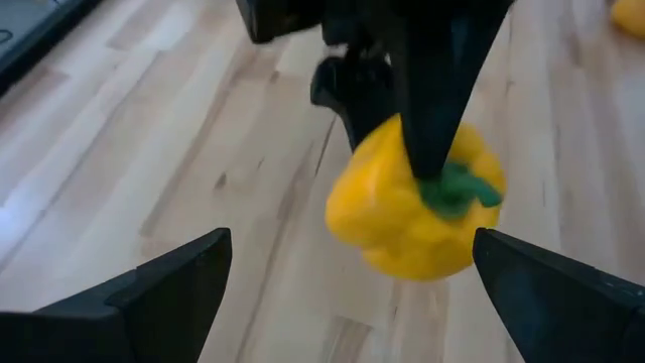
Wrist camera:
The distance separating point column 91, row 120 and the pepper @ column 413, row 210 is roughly 36 cm.
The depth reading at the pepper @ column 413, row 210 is 13 cm.
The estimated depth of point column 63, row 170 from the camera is 31 cm.
